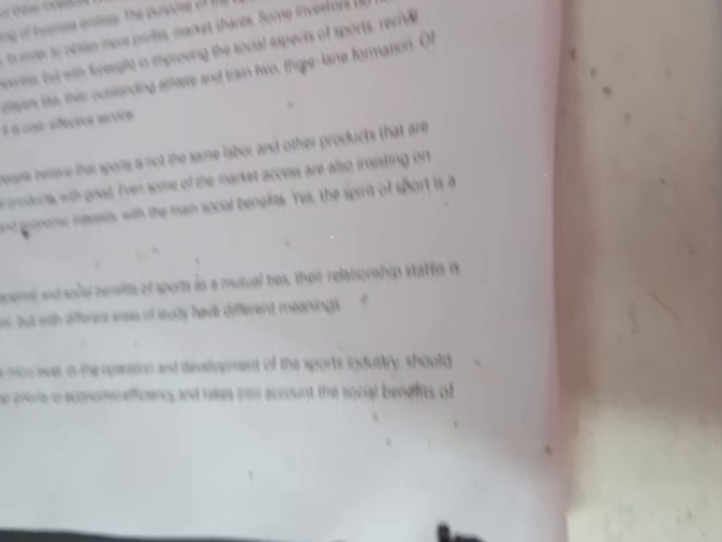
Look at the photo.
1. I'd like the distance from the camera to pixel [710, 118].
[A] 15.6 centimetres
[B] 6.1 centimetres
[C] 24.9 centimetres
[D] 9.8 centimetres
A
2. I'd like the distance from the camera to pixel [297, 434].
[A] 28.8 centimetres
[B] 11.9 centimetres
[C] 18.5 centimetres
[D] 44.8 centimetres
C
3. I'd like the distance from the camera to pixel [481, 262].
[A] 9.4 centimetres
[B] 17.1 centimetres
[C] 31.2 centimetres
B
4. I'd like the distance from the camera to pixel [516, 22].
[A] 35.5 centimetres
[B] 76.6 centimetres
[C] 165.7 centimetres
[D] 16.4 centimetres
D
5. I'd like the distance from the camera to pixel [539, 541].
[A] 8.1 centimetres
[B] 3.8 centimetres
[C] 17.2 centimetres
C
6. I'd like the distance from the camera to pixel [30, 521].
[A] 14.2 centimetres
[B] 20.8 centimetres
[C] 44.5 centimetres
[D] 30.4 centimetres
B
